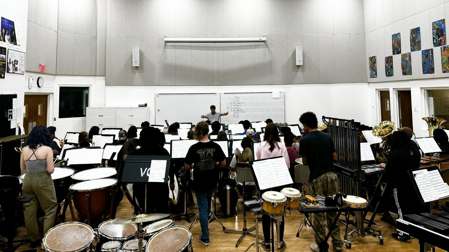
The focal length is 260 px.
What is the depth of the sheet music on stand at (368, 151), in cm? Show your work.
Edge pixels: (367, 142), (367, 160)
Actual span: about 32.4 cm
Span in the image = 160 - 142 = 18 px
Depth = focal length * actual span / span in the image = 260 * 32.4 / 18 = 468.0 cm
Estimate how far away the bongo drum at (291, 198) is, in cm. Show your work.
Edge pixels: (287, 187), (297, 209)
Actual span: about 27.3 cm
Span in the image = sqrt((297 - 287)^2 + (209 - 187)^2) = 24 px
Depth = focal length * actual span / span in the image = 260 * 27.3 / 24 = 295.8 cm
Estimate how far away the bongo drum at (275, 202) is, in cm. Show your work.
Edge pixels: (274, 191), (274, 218)
Actual span: about 29.5 cm
Span in the image = 218 - 191 = 27 px
Depth = focal length * actual span / span in the image = 260 * 29.5 / 27 = 284.1 cm
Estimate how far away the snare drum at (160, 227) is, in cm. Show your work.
Edge pixels: (144, 238), (174, 220)
Actual span: about 36.3 cm
Span in the image = sqrt((174 - 144)^2 + (238 - 220)^2) = 35 px
Depth = focal length * actual span / span in the image = 260 * 36.3 / 35 = 269.7 cm
